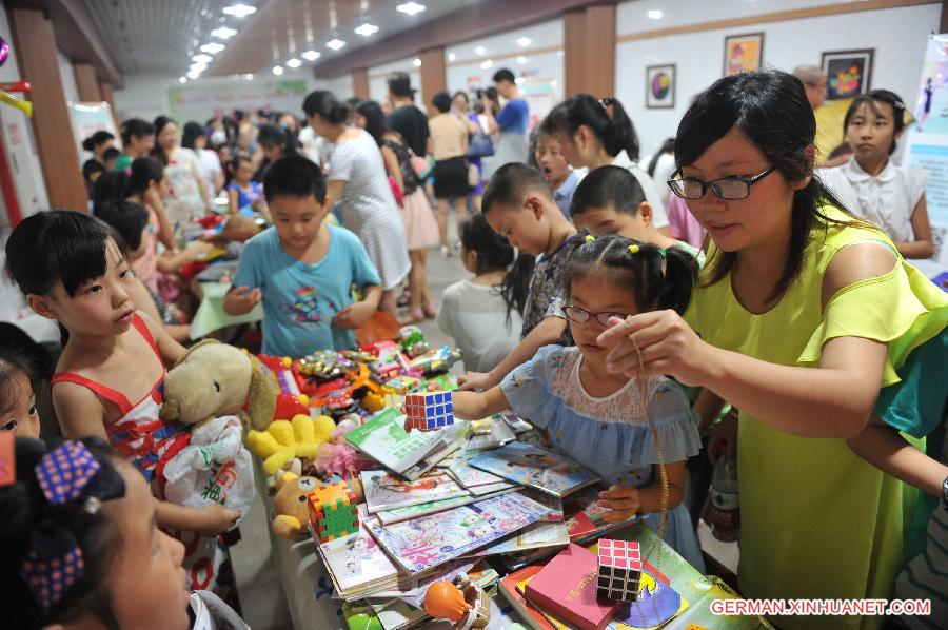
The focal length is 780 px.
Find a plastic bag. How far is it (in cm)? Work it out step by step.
Position in the image: (212, 468)
Edges: (188, 507), (239, 419)
Size in pixels = √((239 - 188)² + (507 - 419)²) = 102 px
Physical size ≈ 15.2 cm
Depth = focal length · physical size / size in pixels = 780 · 15.2 / 102 = 116.2 cm
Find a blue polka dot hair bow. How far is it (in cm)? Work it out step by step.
Position in the image: (60, 513)
Edges: (43, 610), (85, 448)
Size in pixels = √((85 - 43)² + (610 - 448)²) = 167 px
Physical size ≈ 14.1 cm
Depth = focal length · physical size / size in pixels = 780 · 14.1 / 167 = 65.9 cm
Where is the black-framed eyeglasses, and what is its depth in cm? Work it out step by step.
Position in the image: (716, 185)
Edges: (668, 186), (775, 170)
Size in pixels = √((775 - 668)² + (186 - 170)²) = 108 px
Physical size ≈ 13.0 cm
Depth = focal length · physical size / size in pixels = 780 · 13.0 / 108 = 93.9 cm
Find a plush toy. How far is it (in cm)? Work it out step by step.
Position in the image: (218, 387)
Edges: (164, 381), (275, 392)
Size in pixels = √((275 - 164)² + (392 - 381)²) = 112 px
Physical size ≈ 17.7 cm
Depth = focal length · physical size / size in pixels = 780 · 17.7 / 112 = 123.3 cm
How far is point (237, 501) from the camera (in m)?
1.177
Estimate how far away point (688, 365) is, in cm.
82.7
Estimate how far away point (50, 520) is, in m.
0.652
